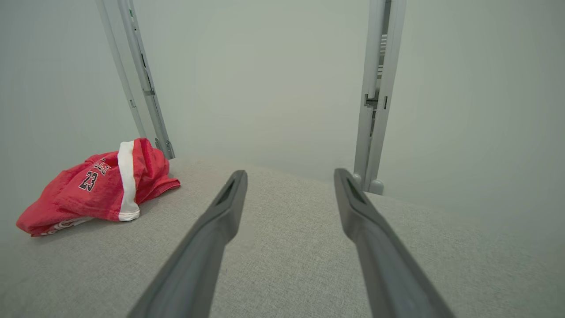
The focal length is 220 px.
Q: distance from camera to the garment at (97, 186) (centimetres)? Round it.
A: 35
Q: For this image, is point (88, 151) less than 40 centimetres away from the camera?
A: No
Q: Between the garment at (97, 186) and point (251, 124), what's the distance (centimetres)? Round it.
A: 58
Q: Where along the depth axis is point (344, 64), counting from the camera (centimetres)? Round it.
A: 62
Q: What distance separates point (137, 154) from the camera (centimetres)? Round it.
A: 40
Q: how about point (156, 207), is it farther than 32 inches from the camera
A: No
